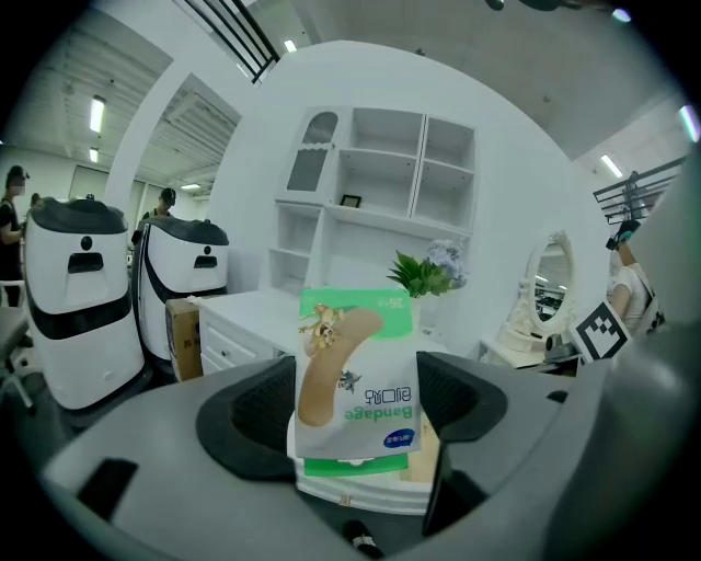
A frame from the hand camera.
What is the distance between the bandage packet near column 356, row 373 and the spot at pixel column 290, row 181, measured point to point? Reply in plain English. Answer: Roughly 954 mm.
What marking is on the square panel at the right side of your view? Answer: A black-and-white square marker pattern
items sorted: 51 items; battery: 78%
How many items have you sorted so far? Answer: 51 items
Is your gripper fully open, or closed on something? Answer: Closed on something
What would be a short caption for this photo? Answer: Gripper holding a bandage packet
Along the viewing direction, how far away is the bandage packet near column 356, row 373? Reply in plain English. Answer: That's 78 mm.
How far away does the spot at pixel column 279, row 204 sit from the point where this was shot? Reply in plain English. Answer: About 809 mm.
